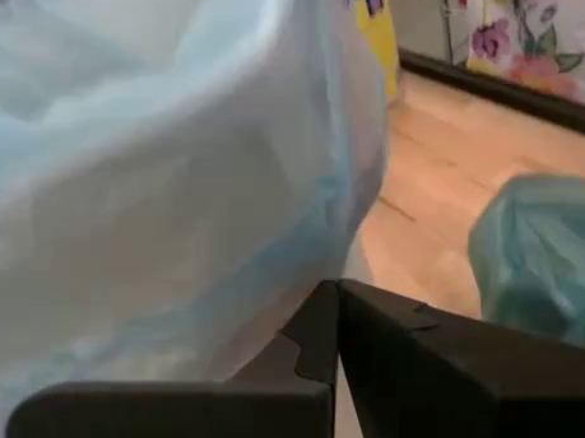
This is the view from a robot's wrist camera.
What's the spatial distance between pixel (433, 243) and pixel (515, 161) (centimetres)?
12.7cm

Work out how far pixel (505, 261) is from pixel (381, 18). In centimetres, please.
36.2cm

Given pixel (515, 161) and pixel (544, 27), return the one closer to the camera.
pixel (515, 161)

Please compute the straight-line distance between pixel (544, 27) and pixel (408, 135). In centimetres, please.
106.1cm

Tell me if pixel (512, 77) is beyond 61cm from the camera.
yep

From this vantage point, how far off is pixel (433, 243) (centimetres)?
37.9cm

